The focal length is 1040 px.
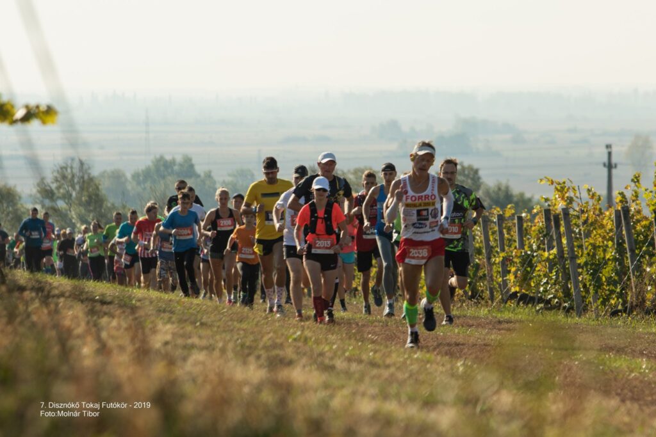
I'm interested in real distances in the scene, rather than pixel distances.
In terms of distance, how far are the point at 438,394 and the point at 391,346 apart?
447cm

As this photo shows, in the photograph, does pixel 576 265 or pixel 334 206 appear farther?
pixel 576 265

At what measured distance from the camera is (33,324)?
21.6ft

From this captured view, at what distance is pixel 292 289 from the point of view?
46.4ft

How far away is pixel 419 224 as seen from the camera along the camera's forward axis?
1129cm

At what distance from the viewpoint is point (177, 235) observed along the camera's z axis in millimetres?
18062

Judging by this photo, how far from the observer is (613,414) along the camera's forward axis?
7.36 m

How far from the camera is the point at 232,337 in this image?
9.09m

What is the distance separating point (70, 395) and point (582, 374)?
589 cm

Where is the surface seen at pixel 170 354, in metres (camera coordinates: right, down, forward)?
(-1.00, 0.86, 6.60)

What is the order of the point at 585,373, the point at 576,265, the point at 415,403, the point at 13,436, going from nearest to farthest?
1. the point at 13,436
2. the point at 415,403
3. the point at 585,373
4. the point at 576,265

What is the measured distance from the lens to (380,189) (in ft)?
51.8

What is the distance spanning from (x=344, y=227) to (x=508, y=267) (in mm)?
7696

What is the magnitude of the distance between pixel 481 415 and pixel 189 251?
12676 mm

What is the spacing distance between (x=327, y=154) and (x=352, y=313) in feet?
13.3

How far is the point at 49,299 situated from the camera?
923cm

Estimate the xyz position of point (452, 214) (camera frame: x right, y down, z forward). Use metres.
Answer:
(1.71, -0.05, 14.26)

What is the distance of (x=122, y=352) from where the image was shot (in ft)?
19.8

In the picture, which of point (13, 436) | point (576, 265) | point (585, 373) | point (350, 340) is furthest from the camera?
point (576, 265)

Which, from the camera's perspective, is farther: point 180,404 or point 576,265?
point 576,265

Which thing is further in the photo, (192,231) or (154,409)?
(192,231)

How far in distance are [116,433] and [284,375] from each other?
2.09 metres

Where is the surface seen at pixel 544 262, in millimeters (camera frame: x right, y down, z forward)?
(4016, 807, 19219)
